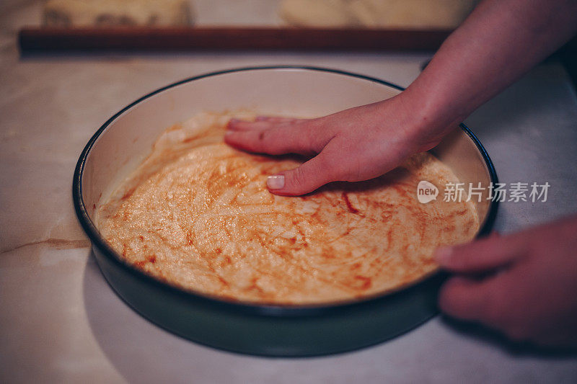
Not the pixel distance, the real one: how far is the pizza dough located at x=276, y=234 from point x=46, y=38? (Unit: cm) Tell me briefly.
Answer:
approx 45.5 centimeters
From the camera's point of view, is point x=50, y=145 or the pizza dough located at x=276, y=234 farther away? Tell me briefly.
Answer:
point x=50, y=145
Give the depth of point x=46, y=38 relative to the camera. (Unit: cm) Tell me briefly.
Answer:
It's roughly 81.2 centimeters from the lens.
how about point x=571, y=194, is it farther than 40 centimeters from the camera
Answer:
yes
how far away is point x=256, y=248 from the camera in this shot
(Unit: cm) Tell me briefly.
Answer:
56.4 centimeters from the camera.
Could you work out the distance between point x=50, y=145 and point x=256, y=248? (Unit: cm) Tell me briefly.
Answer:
28.7 centimeters
